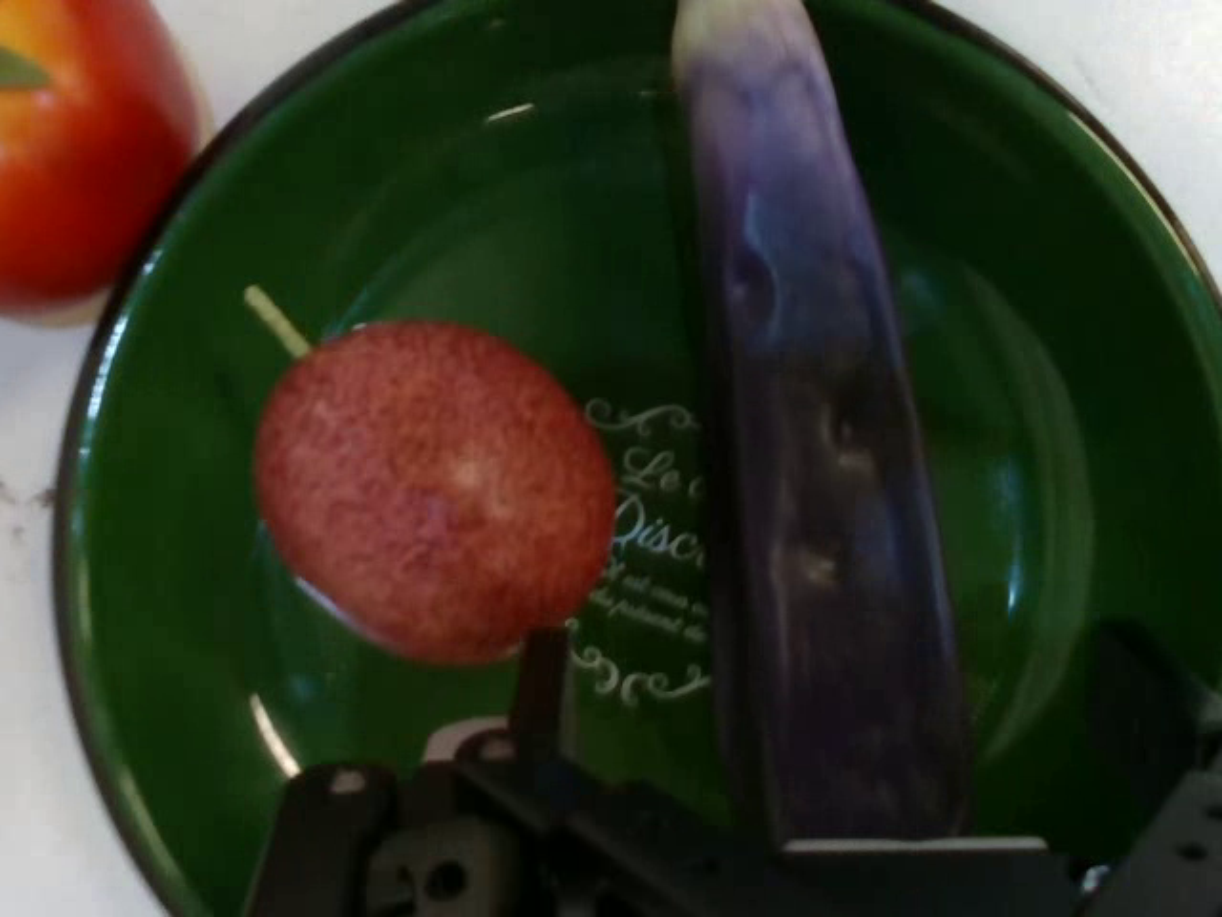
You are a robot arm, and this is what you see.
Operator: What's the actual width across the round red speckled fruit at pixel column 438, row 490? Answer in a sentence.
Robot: The width across the round red speckled fruit at pixel column 438, row 490 works out to 6.6 centimetres.
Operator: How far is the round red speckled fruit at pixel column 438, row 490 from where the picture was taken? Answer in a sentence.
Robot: Looking through the camera, the round red speckled fruit at pixel column 438, row 490 is about 19.3 centimetres away.
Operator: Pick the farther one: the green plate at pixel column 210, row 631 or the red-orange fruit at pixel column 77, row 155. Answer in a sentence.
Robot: Given the green plate at pixel column 210, row 631 and the red-orange fruit at pixel column 77, row 155, the farther one from the lens is the green plate.
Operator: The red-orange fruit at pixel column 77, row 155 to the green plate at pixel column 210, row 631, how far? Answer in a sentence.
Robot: As the crow flies, the red-orange fruit at pixel column 77, row 155 to the green plate at pixel column 210, row 631 is 9.7 centimetres.
